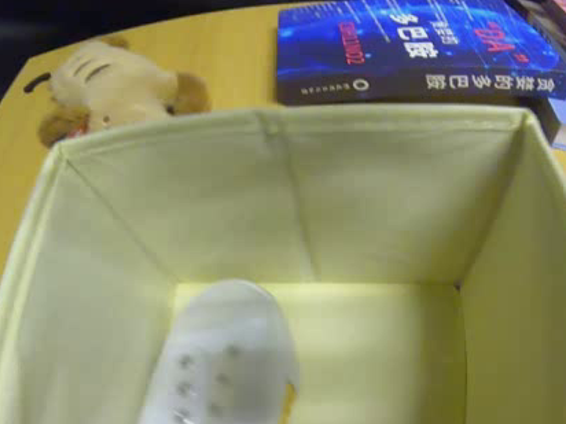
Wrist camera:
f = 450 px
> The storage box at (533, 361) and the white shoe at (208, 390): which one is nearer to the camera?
the storage box
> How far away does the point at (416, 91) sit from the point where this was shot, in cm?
approximately 38.6 centimeters
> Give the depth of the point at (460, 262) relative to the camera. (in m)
approximately 0.256 meters
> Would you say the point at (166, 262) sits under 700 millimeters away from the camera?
yes
